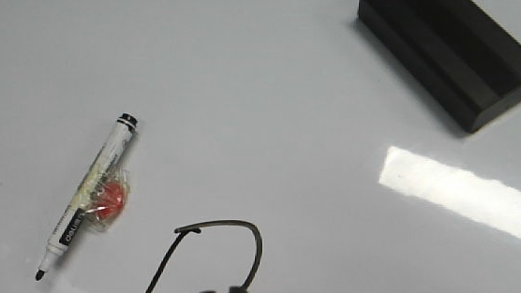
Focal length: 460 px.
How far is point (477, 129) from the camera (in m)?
0.317
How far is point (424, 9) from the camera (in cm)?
32.5
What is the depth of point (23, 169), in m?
0.390
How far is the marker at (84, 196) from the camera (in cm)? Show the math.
Physical size ≈ 14.1 cm
Opposite edges: (36, 280), (131, 116)
Size in pixels = sqrt((131 - 36)^2 + (280 - 116)^2) = 190 px
Depth = focal length * physical size / size in pixels = 460 * 14.1 / 190 = 34.1 cm
